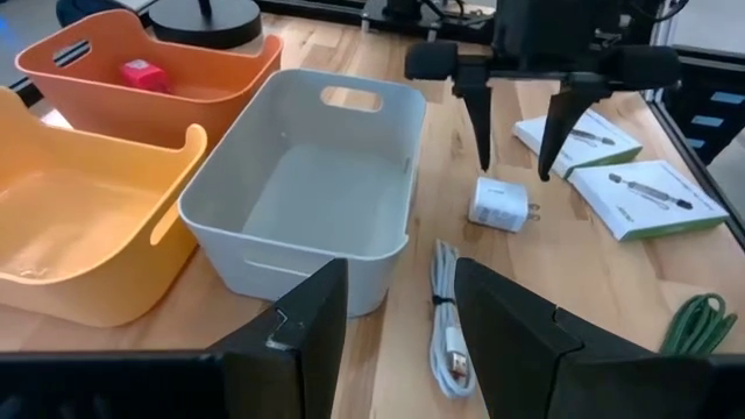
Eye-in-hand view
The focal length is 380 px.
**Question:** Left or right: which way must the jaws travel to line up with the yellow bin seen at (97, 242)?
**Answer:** left

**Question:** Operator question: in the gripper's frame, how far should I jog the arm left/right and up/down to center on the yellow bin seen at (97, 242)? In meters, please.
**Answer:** left: 0.226 m, down: 0.065 m

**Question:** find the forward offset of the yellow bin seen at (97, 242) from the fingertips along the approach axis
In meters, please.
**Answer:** 0.166 m

